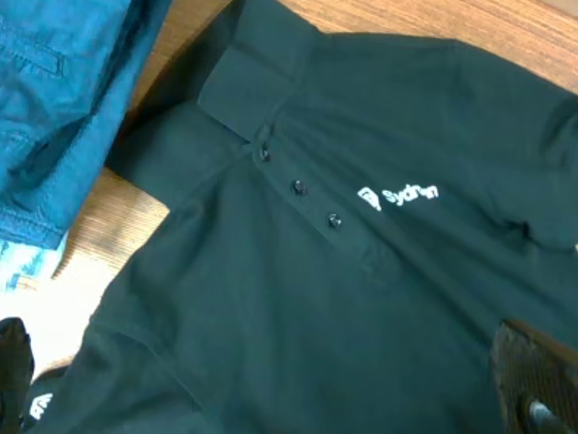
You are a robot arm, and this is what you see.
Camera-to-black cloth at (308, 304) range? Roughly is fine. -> 36 cm
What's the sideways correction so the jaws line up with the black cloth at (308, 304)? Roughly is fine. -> 3 cm to the right
